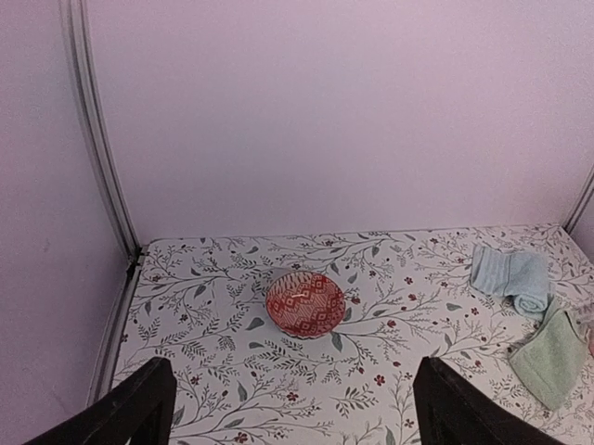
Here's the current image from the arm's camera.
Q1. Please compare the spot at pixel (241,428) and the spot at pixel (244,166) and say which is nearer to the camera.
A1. Pretty sure it's the spot at pixel (241,428).

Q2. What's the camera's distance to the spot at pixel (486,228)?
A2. Roughly 68.9 centimetres from the viewpoint.

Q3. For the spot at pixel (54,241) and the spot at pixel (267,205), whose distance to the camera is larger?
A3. It's the spot at pixel (267,205).

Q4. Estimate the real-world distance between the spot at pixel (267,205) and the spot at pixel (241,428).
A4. ~39.1 centimetres

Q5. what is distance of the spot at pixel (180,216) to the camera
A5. Close to 59.1 centimetres.

